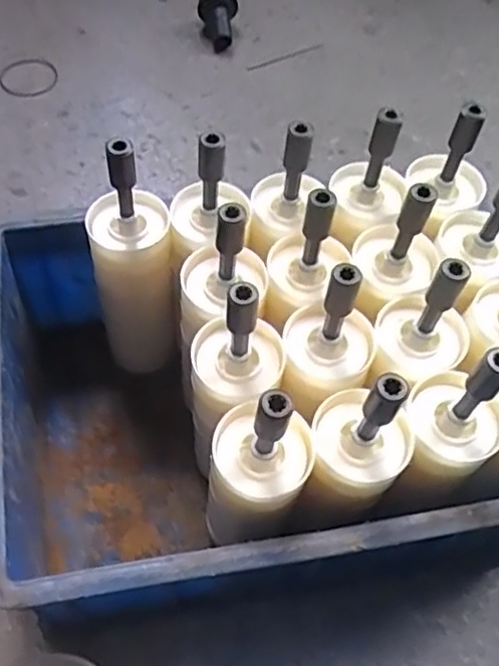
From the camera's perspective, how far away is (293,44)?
907 millimetres

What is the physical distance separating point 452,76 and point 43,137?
0.55 metres

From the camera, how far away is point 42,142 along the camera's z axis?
0.77 metres

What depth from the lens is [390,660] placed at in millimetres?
482

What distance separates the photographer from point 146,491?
536 millimetres

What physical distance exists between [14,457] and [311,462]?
20.0 centimetres

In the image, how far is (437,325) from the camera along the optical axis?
43.8 cm

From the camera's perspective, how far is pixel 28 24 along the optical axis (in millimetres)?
882

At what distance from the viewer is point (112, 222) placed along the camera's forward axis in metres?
0.48

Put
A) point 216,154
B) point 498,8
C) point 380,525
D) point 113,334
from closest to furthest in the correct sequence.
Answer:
point 380,525, point 216,154, point 113,334, point 498,8

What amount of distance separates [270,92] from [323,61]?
9.5cm

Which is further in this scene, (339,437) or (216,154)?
(216,154)

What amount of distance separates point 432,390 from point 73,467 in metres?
0.30

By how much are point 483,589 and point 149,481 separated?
283mm

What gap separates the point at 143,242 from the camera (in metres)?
0.47

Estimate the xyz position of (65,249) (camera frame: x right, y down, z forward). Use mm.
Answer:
(-150, -67, 526)

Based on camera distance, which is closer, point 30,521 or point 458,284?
point 458,284

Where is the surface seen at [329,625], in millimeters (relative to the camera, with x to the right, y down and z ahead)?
(61, 223, 487)

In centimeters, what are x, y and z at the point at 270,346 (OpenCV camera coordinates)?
(1.3, 0.9, 42.6)

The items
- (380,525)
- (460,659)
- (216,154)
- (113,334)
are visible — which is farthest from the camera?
(113,334)

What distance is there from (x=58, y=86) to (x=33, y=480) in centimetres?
56.7

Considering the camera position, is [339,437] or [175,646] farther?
[175,646]

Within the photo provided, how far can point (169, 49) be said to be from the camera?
2.947 feet
